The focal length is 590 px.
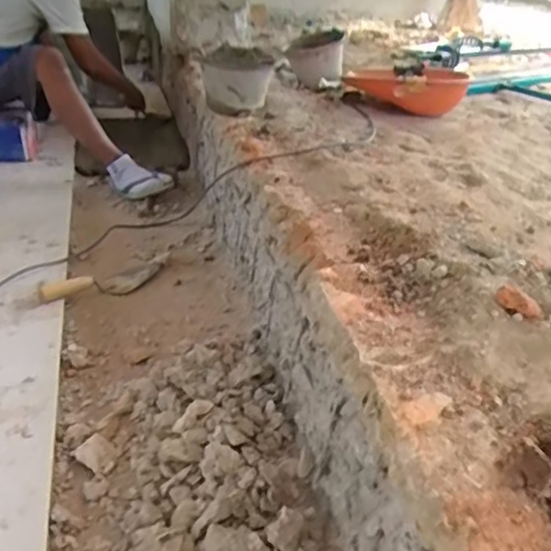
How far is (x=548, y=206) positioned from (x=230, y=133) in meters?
0.795

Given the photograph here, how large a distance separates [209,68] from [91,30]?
0.463 meters

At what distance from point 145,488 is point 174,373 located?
240 millimetres

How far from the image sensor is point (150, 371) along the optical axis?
111.4 cm

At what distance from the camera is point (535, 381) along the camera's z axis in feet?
2.302

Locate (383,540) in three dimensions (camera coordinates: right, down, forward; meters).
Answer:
(0.120, 0.295, 0.652)

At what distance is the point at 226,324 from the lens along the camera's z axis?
4.132 ft

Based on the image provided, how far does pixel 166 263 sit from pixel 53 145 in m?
0.923

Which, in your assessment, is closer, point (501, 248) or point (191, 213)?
point (501, 248)

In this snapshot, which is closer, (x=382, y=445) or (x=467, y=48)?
(x=382, y=445)

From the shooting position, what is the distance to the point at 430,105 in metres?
1.766

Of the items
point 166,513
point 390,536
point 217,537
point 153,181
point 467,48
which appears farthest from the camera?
point 467,48

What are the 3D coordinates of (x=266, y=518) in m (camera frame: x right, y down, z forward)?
(-0.012, 0.340, 0.819)

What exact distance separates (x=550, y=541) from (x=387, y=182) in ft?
2.708

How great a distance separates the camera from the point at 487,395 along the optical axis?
69.0 cm

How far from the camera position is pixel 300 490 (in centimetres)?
87.1

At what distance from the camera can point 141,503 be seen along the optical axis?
33.44 inches

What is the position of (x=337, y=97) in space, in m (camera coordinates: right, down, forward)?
(0.206, -0.593, 1.956)

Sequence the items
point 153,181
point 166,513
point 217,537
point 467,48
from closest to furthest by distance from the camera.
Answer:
point 217,537, point 166,513, point 153,181, point 467,48

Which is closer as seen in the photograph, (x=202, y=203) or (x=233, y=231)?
(x=233, y=231)

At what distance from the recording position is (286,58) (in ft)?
6.683

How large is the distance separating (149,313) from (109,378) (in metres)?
0.225

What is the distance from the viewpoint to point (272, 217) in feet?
3.804
